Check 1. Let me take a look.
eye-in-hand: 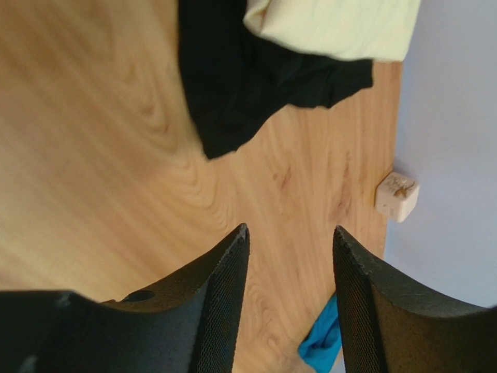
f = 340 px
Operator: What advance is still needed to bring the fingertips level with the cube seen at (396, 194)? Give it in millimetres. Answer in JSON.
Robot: {"estimate_mm": 270}
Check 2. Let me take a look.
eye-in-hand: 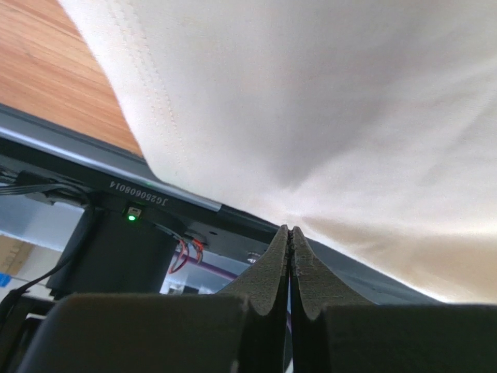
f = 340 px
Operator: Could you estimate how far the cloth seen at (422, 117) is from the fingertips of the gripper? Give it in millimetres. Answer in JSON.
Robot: {"estimate_mm": 75}
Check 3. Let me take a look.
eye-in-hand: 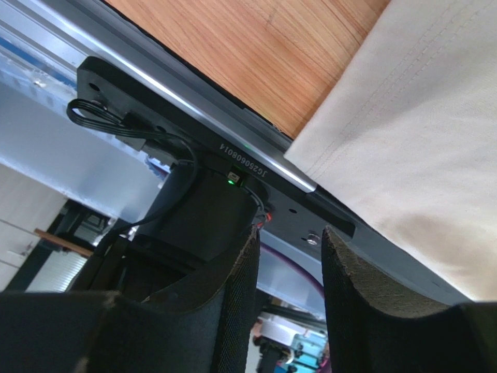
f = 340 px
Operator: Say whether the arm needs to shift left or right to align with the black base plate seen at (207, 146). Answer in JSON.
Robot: {"estimate": "left"}
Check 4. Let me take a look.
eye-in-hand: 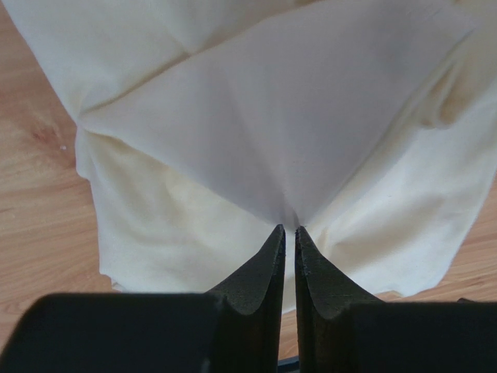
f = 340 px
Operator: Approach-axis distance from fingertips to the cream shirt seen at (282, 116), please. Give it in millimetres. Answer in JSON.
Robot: {"estimate_mm": 54}
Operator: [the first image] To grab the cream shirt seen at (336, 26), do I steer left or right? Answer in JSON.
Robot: {"estimate": "right"}
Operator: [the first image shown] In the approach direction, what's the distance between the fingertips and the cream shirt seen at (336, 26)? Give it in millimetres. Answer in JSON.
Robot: {"estimate_mm": 150}
